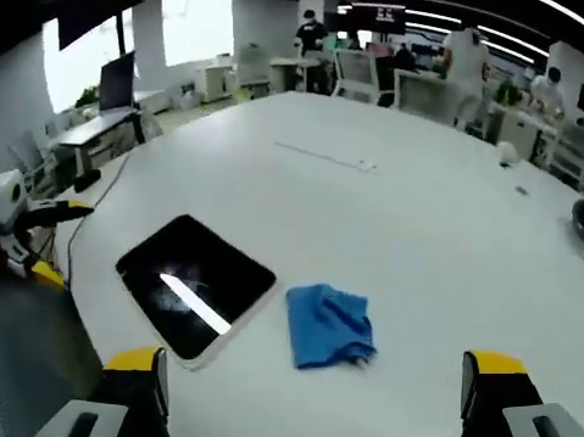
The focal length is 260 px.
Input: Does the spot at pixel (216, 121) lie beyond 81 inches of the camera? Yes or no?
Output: No.
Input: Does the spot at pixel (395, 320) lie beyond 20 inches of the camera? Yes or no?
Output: No.
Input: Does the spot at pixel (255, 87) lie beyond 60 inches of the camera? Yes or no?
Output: Yes.
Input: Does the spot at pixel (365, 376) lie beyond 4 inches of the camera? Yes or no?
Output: Yes.
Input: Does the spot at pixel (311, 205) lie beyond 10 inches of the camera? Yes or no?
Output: Yes.
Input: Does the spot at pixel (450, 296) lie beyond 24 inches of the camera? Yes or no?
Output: No.
